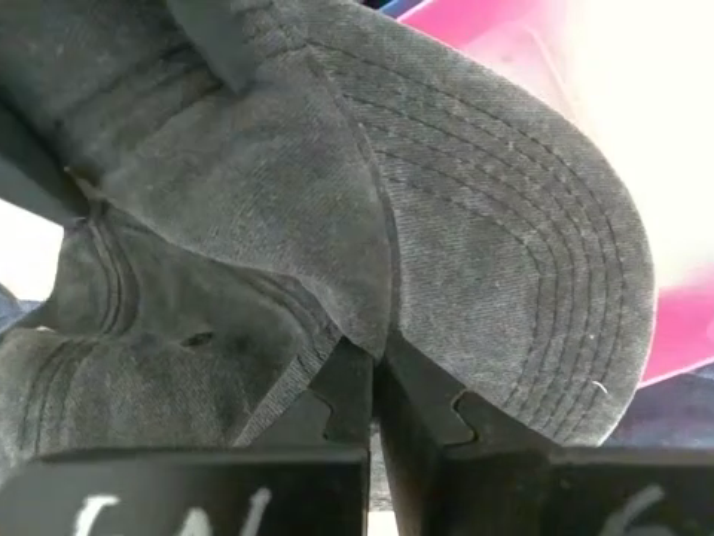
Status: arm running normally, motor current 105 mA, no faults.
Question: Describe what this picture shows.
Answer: A close-up shows a faded dark grey baseball cap at a black two-jawed gripper, with something bright pink and white behind it.

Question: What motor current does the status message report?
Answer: 105 mA

Question: I'm trying to figure out if the point at [478, 85] or the point at [658, 431] is closer to the camera. Which?
Answer: the point at [478, 85]

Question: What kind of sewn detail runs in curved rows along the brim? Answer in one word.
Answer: Stitching

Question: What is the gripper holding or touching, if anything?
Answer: A grey baseball cap

Question: What is the depth value of the cap at [333, 261], in metres?
Answer: 0.096 m

Question: Please compute the straight-line distance between the point at [464, 113] and the cap at [333, 261]. (in metres)
Answer: 0.043 m

